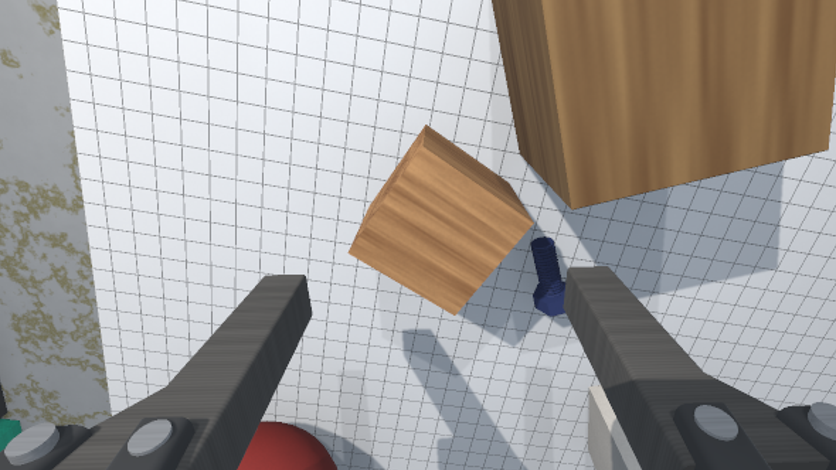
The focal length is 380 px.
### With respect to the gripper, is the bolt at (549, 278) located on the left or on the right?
From what I can see, right.

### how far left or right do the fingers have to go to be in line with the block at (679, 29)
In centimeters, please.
Roughly 4.2 centimeters right.

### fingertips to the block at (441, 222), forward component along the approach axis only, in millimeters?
About 9 millimeters.

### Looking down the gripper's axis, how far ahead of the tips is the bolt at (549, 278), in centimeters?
That'd be 3.3 centimeters.

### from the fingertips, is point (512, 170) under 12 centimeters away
Yes.

